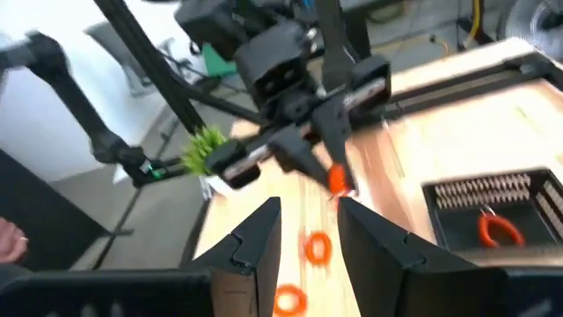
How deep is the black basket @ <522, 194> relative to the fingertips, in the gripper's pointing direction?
260 millimeters
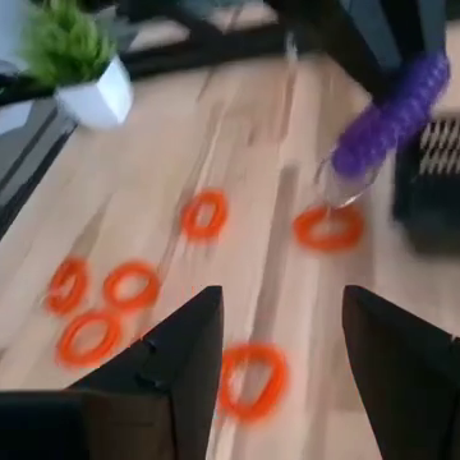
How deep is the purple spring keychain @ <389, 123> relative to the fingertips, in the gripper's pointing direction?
16 millimeters
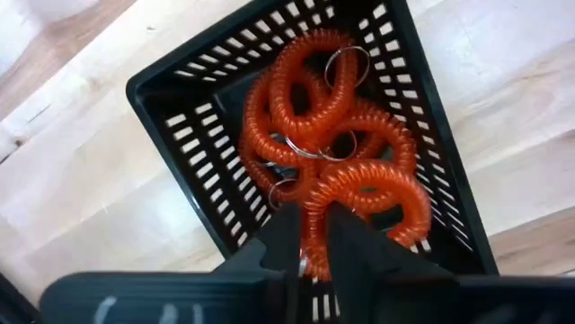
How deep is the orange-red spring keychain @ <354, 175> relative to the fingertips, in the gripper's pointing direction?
7 millimeters
